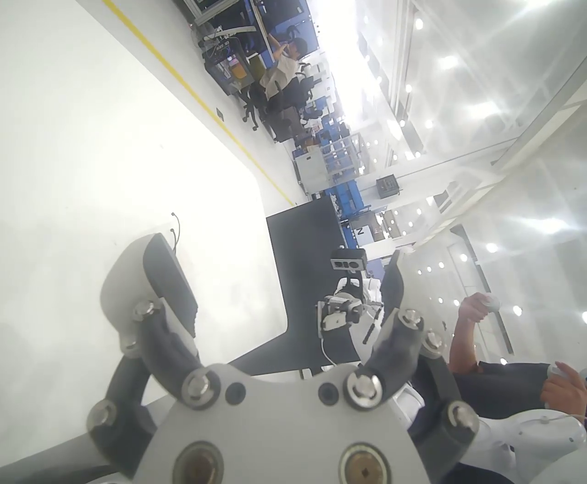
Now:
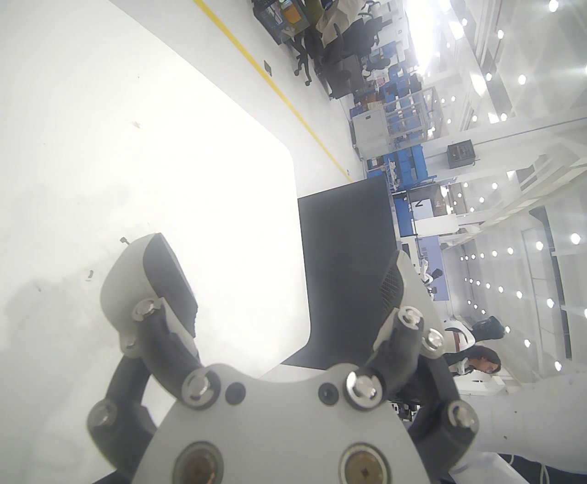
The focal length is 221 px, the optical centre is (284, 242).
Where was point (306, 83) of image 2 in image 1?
[253, 128]
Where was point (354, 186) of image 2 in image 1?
[308, 206]
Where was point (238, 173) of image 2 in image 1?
[223, 188]
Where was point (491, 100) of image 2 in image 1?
[406, 142]
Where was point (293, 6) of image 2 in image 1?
[239, 64]
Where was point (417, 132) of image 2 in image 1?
[350, 170]
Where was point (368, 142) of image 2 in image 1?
[311, 179]
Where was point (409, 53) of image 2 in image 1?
[337, 106]
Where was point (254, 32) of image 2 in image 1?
[207, 84]
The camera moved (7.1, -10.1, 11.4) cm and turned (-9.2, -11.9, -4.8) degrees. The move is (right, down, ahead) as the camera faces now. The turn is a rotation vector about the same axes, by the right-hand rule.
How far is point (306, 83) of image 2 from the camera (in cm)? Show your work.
Same point in image 1: (253, 128)
Lens distortion: small
Corrected for the turn = (253, 128) rotated by (9.2, 11.9, 4.8) degrees = (311, 79)
Disparity in x = 311 - 306 = 5 px, too small to triangulate
Depth by eye ≈ 308.8 cm
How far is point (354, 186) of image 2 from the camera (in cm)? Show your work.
Same point in image 1: (308, 206)
Lens distortion: small
Corrected for the turn = (308, 206) rotated by (9.2, 11.9, 4.8) degrees = (363, 170)
Disparity in y = 170 - 186 = -16 px
Pixels from centre = 170 - 242 = -72 px
Depth = (focal length × move down - pixels from centre × move ahead) / disparity = (221 × (-10.1) - (-72) × 11.4) / (-16) = (-2232.1 - (-820.8)) / (-16) = -1411.3 / (-16) = 88.2 cm
